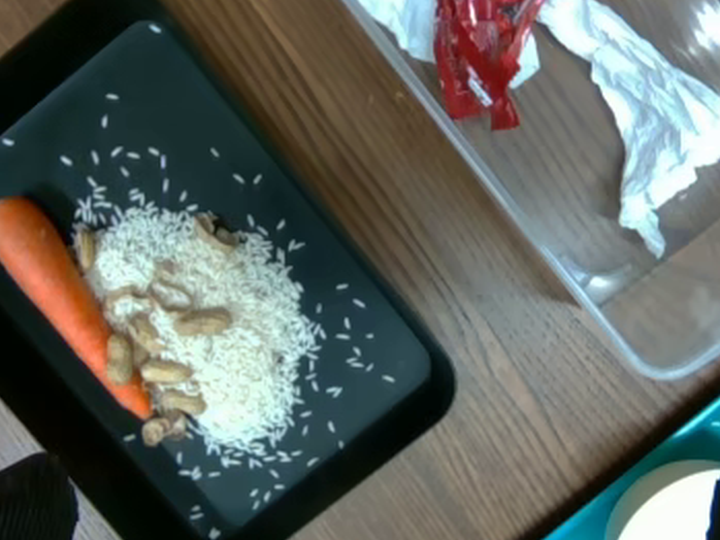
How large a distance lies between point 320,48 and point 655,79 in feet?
0.570

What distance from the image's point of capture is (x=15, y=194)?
14.53 inches

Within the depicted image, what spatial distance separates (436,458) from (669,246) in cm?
17.4

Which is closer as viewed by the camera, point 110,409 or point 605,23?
point 605,23

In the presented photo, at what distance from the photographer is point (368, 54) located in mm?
354

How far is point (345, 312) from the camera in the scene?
1.199 feet

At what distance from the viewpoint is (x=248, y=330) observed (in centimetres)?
36.0

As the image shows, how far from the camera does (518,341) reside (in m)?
0.366

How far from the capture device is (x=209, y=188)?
361 mm

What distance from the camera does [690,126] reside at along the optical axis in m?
0.333

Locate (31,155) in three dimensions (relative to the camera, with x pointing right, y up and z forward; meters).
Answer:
(-0.176, 0.062, 0.366)

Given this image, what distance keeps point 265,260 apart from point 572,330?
17.2 centimetres

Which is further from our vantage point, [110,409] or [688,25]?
[110,409]

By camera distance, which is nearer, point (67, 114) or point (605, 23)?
point (605, 23)

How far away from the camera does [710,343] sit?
0.876ft

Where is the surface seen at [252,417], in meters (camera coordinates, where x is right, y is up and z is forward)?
(-0.058, -0.080, 0.369)

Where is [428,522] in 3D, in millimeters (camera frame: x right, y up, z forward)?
(39, -142, 378)

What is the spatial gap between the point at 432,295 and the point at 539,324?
61mm

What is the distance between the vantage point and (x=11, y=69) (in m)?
0.348

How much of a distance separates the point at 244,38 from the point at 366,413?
8.36 inches

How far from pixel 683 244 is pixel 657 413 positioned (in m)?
0.095
